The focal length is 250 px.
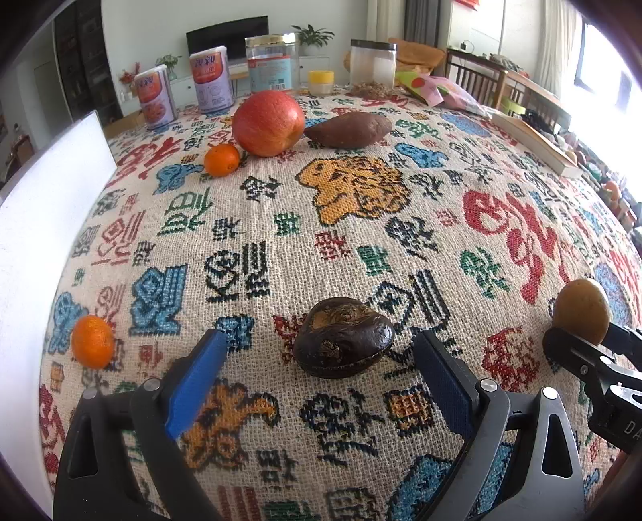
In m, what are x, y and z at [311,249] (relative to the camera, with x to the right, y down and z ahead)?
(-0.004, -0.009, 0.151)

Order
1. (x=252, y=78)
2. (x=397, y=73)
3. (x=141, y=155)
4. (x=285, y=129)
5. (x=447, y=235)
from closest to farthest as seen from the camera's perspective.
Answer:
(x=447, y=235) < (x=285, y=129) < (x=141, y=155) < (x=252, y=78) < (x=397, y=73)

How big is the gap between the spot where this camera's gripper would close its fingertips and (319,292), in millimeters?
20

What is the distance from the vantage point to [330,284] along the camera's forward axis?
13.5 cm

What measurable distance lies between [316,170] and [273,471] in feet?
0.70

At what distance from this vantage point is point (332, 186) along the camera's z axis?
0.19 meters

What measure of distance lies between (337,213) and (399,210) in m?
0.05

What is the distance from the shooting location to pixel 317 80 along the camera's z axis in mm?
348

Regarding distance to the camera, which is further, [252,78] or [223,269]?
[252,78]

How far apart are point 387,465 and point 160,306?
147 mm

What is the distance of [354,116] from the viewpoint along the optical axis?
0.686 ft

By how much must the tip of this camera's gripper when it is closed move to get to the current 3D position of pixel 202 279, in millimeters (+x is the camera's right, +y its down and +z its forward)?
(-69, -26, 8)

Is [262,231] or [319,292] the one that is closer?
[319,292]

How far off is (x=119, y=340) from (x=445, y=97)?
56.7 centimetres

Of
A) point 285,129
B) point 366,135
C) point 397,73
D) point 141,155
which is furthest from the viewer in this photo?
point 397,73

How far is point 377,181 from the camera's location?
195 millimetres

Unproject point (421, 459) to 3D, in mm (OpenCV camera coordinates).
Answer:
(46, 86, 78)

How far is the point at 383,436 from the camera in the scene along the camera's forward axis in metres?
0.09

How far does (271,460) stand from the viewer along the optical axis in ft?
0.26

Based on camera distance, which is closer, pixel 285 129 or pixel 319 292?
pixel 319 292

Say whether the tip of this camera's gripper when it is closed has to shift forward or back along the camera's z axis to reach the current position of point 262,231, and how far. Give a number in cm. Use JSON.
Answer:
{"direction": "forward", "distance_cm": 2.9}

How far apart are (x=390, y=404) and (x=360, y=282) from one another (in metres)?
0.07

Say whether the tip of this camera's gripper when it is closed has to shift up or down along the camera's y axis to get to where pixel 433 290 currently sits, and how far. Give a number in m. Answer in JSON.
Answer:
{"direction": "up", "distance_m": 0.020}

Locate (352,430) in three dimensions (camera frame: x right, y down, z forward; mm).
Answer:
(15, 72, 89)

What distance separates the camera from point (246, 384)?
102 millimetres

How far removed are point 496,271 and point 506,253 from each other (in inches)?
1.04

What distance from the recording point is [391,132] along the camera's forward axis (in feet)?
0.86
